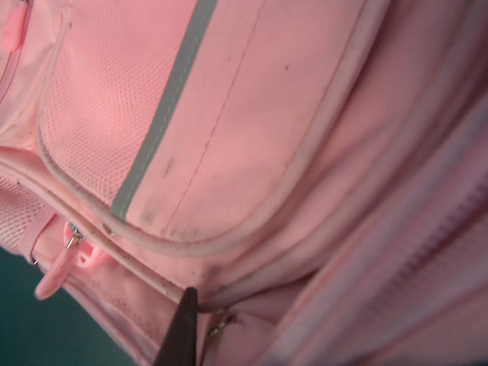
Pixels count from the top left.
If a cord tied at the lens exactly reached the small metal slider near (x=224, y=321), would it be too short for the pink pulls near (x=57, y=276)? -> Yes
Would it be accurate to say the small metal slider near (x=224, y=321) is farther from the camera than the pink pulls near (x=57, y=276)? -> No
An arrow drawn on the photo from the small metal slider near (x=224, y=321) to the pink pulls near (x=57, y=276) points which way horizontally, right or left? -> Left
